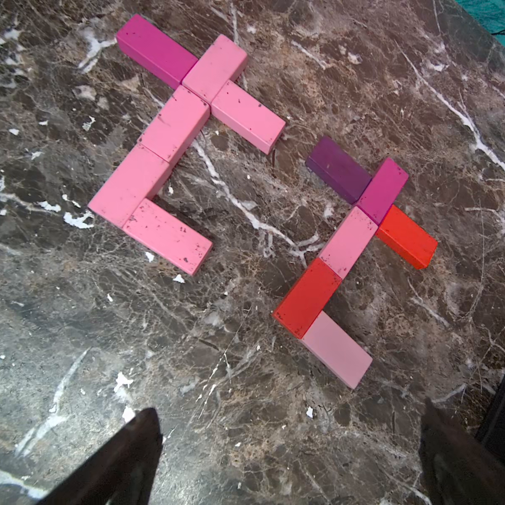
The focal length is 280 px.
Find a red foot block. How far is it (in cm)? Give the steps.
Pixel: (299, 309)
Endpoints: (286, 327), (328, 267)
Apparent size = sqrt((328 - 286)**2 + (327 - 267)**2) = 73 px
True size ~ 6.0 cm
Depth = focal length * true size / apparent size = 280 * 6.0 / 73 = 23.0 cm
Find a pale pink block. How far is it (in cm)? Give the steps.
Pixel: (327, 341)
Endpoints: (311, 325), (363, 375)
Apparent size = sqrt((363 - 311)**2 + (375 - 325)**2) = 72 px
True size ~ 5.9 cm
Depth = focal length * true size / apparent size = 280 * 5.9 / 72 = 22.9 cm
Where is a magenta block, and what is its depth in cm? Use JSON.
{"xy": [383, 190], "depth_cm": 27.3}
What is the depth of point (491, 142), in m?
0.337
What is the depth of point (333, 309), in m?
0.259
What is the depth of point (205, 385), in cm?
22.3
